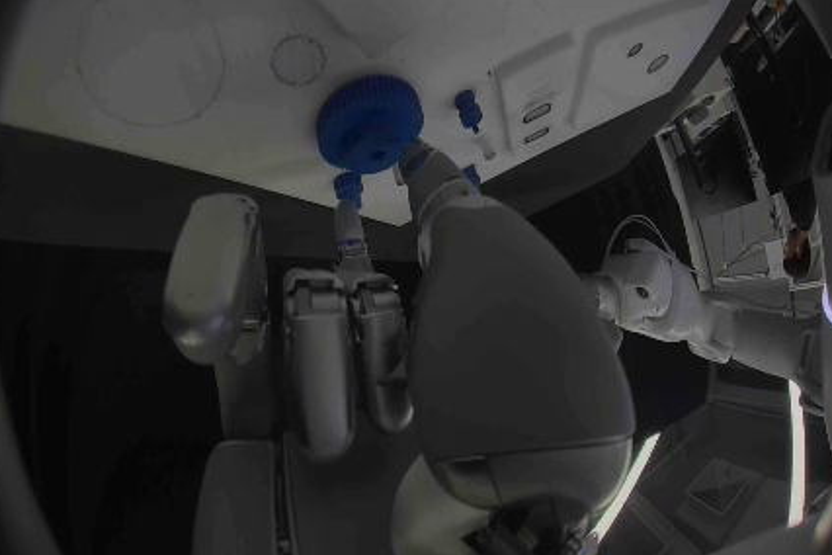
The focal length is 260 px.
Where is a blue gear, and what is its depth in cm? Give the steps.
Position in the image: (366, 124)
Opposite edges: (319, 142), (421, 108)
Size in pixels = sqrt((421 - 319)**2 + (142 - 108)**2) = 108 px
True size ~ 5.4 cm
Distance = focal length * true size / size in pixels = 260 * 5.4 / 108 = 13.0 cm
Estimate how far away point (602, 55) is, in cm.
13.0
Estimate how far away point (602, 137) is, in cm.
29.7
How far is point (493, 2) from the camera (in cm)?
9.6
